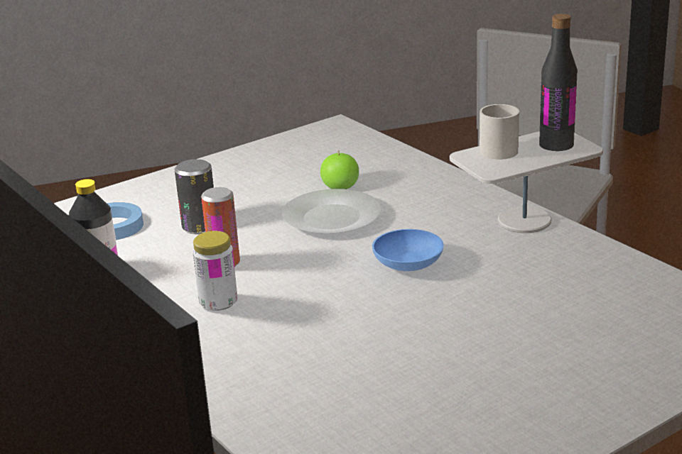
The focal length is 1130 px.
Which one is less deep in the scene, the spot at pixel (293, 146) or the jar near (214, 270)?
the jar near (214, 270)
Estimate the distance that separates the spot at pixel (348, 121) and the plate near (331, 211).
about 0.45 m
Let me know the depth of the spot at pixel (459, 186).
about 2.17 m
Would the bottle near (558, 90) be more than 0.8 m from the camera in this shot? Reply YES or NO.
YES
Find the depth of the plate near (331, 211).
about 2.09 m
